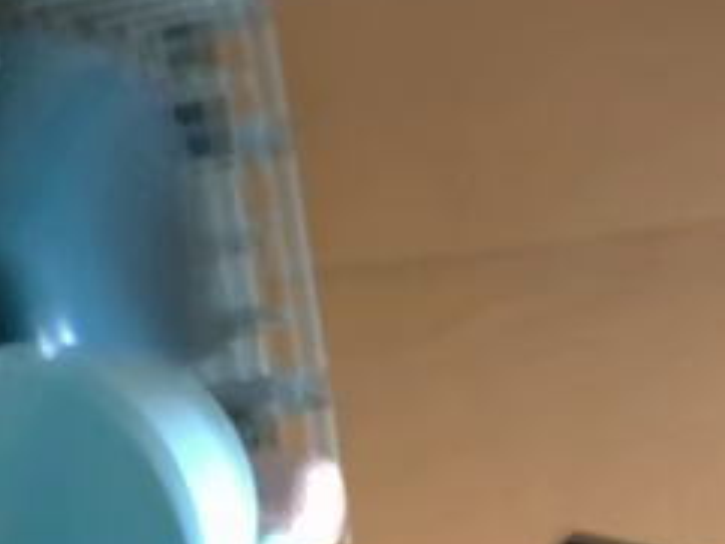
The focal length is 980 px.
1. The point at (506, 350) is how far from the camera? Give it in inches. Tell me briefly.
Close to 34.4 in.
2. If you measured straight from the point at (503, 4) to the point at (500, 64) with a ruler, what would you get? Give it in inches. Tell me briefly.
Close to 1.9 in.
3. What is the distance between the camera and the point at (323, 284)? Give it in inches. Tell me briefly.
35.0 in or so.
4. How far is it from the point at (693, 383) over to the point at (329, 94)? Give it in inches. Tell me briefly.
15.4 in
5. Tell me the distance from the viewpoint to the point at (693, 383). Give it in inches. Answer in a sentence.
That's 33.5 in.
